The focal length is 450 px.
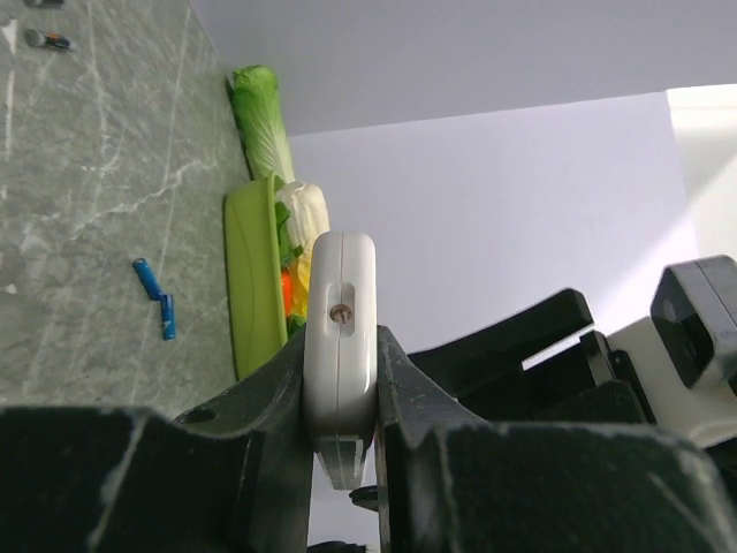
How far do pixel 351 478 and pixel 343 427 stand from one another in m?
0.052

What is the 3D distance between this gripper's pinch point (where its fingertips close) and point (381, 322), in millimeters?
728

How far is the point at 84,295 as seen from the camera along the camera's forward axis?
31.9cm

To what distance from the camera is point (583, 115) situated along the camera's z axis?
943 mm

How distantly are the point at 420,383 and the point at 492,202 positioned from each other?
877 millimetres

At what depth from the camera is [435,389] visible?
0.299 feet

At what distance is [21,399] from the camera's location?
253mm

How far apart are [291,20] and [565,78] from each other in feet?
1.783

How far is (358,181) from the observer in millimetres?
943

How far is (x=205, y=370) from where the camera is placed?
0.514m

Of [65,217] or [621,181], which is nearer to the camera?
[65,217]

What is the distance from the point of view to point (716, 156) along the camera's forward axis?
92.5cm

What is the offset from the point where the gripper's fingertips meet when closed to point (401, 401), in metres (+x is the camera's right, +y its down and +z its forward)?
(0.012, 0.005, -0.066)

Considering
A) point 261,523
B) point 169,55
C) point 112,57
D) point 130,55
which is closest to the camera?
point 261,523

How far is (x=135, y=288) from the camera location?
0.388 metres

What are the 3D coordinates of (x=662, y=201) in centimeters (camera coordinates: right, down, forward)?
(59.6, -15.8, 90.0)

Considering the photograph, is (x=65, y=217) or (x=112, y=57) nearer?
(x=65, y=217)

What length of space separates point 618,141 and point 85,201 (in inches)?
38.23

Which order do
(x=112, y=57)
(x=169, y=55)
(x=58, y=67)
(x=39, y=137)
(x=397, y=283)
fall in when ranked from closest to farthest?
(x=39, y=137) < (x=58, y=67) < (x=112, y=57) < (x=169, y=55) < (x=397, y=283)

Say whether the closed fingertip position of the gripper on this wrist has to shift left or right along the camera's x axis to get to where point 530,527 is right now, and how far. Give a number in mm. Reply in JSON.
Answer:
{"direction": "right", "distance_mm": 17}

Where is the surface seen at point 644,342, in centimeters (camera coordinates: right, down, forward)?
(13.0, 3.0, 20.9)

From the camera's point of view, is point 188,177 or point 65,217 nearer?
point 65,217

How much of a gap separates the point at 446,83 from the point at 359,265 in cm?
85.3

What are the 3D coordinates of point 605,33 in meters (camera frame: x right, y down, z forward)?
(0.415, -0.428, 0.777)

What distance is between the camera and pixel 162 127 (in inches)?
19.06

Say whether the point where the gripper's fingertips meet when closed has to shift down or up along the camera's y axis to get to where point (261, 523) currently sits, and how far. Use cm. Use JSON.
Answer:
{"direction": "down", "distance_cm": 1.7}
